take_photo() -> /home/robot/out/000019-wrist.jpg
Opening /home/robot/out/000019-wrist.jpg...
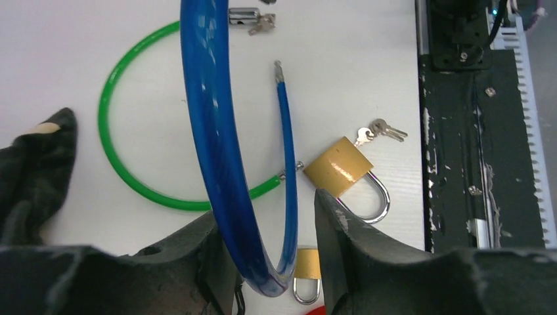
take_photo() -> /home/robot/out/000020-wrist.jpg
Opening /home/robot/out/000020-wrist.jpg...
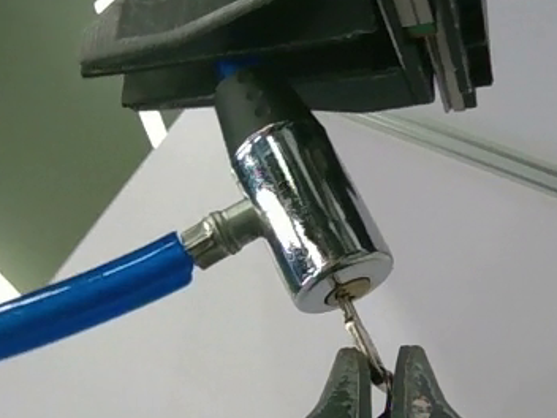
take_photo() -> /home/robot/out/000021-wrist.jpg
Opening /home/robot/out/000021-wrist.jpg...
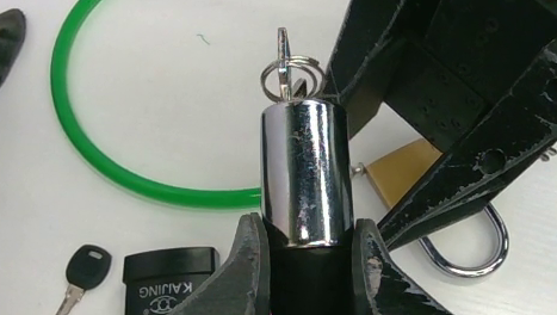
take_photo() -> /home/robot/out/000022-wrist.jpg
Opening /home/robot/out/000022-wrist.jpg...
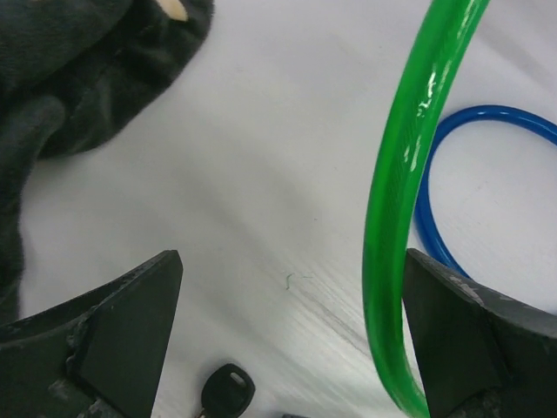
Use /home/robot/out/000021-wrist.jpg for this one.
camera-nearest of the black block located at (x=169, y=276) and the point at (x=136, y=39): the black block located at (x=169, y=276)
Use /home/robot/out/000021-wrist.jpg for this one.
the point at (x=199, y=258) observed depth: 0.32 meters
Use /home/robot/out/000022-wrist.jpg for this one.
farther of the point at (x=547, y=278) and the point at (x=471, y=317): the point at (x=547, y=278)
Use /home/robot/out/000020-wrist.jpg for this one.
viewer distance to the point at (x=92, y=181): 1.18 meters
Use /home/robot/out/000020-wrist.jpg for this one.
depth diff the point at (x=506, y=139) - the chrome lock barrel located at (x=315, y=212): 0.73 meters
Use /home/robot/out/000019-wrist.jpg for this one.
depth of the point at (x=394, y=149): 0.34 meters
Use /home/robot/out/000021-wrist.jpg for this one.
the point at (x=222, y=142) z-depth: 0.39 meters
